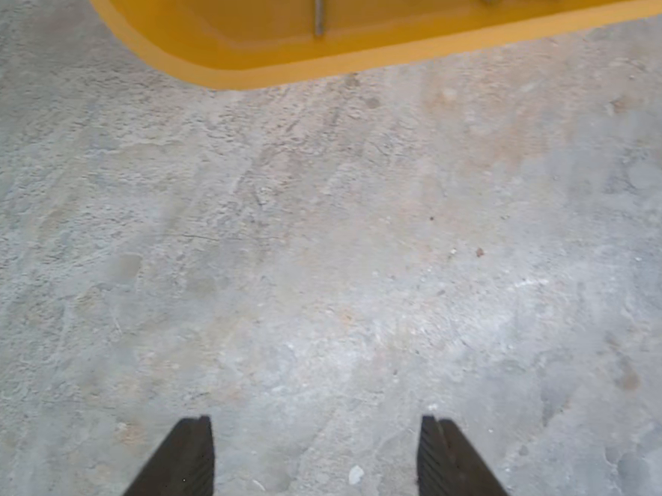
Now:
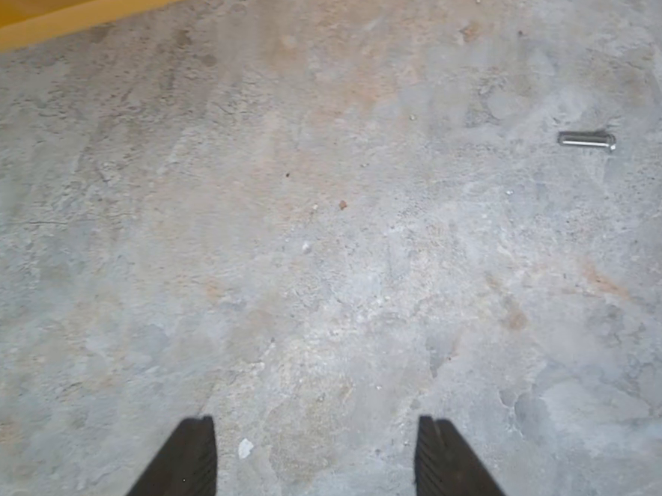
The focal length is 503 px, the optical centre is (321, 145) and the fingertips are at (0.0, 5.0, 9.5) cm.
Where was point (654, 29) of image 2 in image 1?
out of view
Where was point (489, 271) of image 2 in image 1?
[610, 332]
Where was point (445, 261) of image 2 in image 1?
[569, 317]
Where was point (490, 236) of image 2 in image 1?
[615, 298]
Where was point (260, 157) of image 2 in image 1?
[408, 199]
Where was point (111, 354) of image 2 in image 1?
[241, 369]
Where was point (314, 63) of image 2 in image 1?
[470, 116]
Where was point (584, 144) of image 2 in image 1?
out of view
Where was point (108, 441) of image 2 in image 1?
[226, 452]
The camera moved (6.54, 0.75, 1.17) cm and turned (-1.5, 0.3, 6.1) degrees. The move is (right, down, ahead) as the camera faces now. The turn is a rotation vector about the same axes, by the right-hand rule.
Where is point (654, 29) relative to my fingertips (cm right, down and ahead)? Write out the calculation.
Match in image 1: out of view, so can't triangulate
Depth by eye ≈ 21.0 cm
Right of the camera ≈ 13.9 cm
Down from the camera ≈ -4.6 cm
Offset = (right, down, depth) − fingertips = (13.9, -4.6, 21.0) − (0.0, 5.0, 9.5) = (13.9, -9.6, 11.5) cm
Between the fingers? no
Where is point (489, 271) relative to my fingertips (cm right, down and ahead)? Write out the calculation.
Match in image 1: (610, 332)
Lens distortion: small
With the camera's turn undone = (610, 332) rotated by (1.5, -0.3, -6.1) degrees = (621, 286)
Shift in x = 621 − 489 = 132 px
Pixels from centre = 621 − 321 = 300 px
Depth = (focal length × move right − pixels from centre × move ahead) / shift = (503 × 6.54 − 300 × 1.17) / 132 = (3289.62 − 351) / 132 = 2938.62 / 132 = 22.3 cm
Right of the camera ≈ 7.4 cm
Down from the camera ≈ 5.2 cm
Offset = (right, down, depth) − fingertips = (7.4, 5.2, 22.3) − (0.0, 5.0, 9.5) = (7.4, 0.2, 12.8) cm
Between the fingers? no
